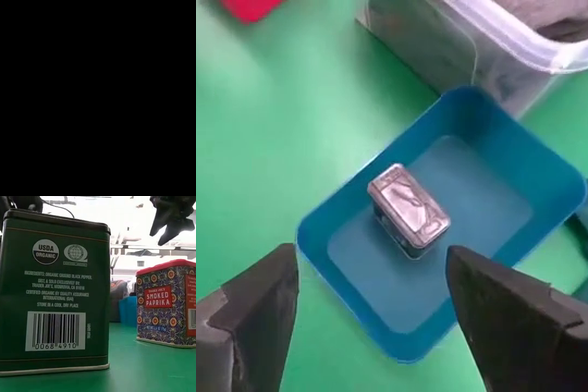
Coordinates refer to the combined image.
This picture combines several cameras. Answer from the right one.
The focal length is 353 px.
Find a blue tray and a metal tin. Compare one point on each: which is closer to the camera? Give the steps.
Blue tray: pixel (511, 207), depth ≈ 30.9 cm
Metal tin: pixel (409, 207), depth ≈ 23.7 cm
Depths: 23.7 < 30.9
Closer: metal tin
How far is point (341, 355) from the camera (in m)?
0.298
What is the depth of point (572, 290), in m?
0.284
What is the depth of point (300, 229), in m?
0.265
